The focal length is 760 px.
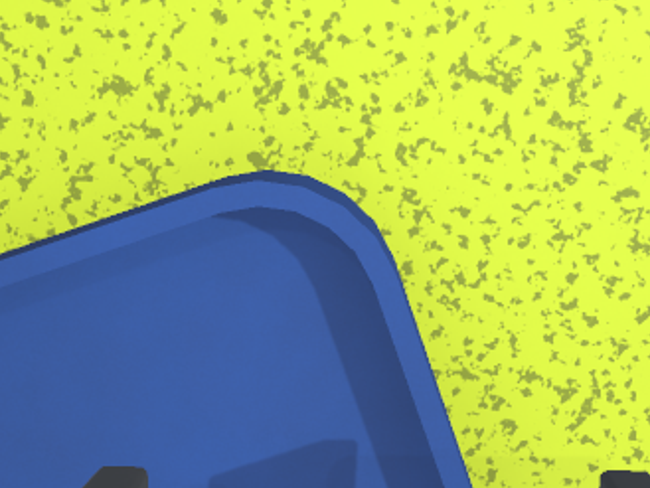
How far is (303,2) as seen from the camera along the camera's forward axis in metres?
0.161

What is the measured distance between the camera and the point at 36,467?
0.186 m

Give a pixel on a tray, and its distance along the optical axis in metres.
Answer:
(182, 392), 0.180 metres

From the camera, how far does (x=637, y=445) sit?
0.181 metres

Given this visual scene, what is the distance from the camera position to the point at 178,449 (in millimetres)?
183

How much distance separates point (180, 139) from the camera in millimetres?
169

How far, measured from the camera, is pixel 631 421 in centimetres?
18.0

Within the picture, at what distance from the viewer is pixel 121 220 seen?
158mm

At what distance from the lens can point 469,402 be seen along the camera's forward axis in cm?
18.1
